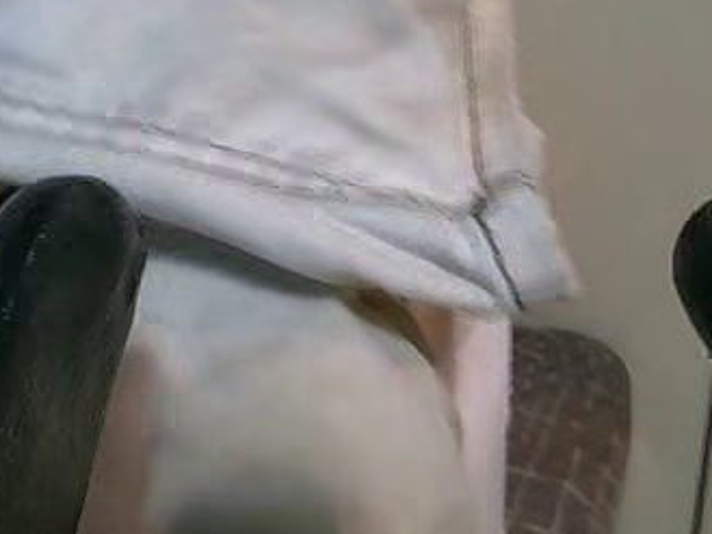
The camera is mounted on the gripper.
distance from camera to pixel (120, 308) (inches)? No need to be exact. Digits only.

4

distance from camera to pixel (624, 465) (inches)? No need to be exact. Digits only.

18

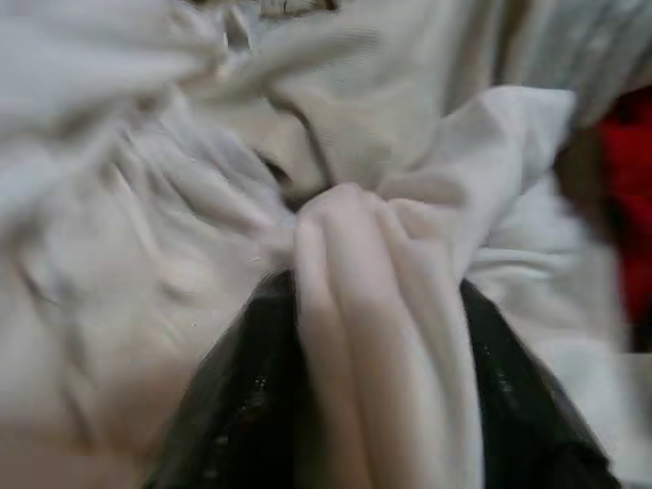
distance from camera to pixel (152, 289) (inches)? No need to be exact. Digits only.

4

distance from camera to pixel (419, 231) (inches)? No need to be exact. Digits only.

3

